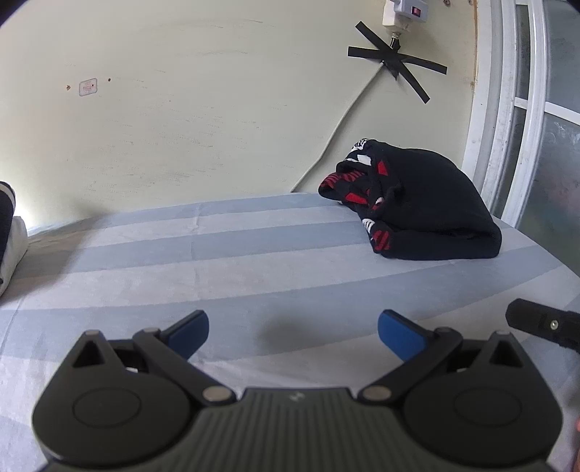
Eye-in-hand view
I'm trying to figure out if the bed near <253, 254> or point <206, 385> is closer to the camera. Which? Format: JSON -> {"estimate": "point <206, 385>"}
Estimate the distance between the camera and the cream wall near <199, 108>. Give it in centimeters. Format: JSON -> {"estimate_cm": 33.3}
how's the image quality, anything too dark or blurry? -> The image is bright and mostly sharp, with no heavy blur.
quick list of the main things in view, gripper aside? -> Striped bedding, dark folded cloth, cream wall, white cable, black tape, window
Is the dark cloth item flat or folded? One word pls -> Folded
